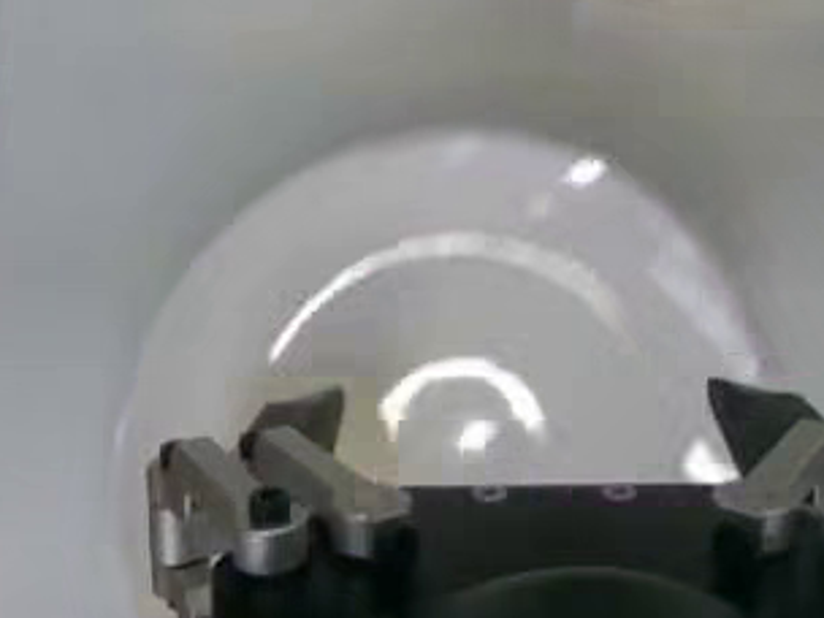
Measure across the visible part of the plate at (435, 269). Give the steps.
Physical size ≈ 29.0 cm
Edges: (121, 432), (716, 265)
Size in the image = √((716 - 121)² + (432 - 265)²) = 618 px
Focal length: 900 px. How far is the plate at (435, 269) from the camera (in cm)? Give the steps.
Distance from the camera = focal length × physical size / size in the image = 900 × 29.0 / 618 = 42.2 cm
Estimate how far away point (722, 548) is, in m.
0.148
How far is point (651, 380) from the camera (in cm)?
45.5
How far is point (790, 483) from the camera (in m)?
0.160
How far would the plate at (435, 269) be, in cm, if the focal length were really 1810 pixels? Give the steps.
Distance from the camera = focal length × physical size / size in the image = 1810 × 29.0 / 618 = 84.9 cm
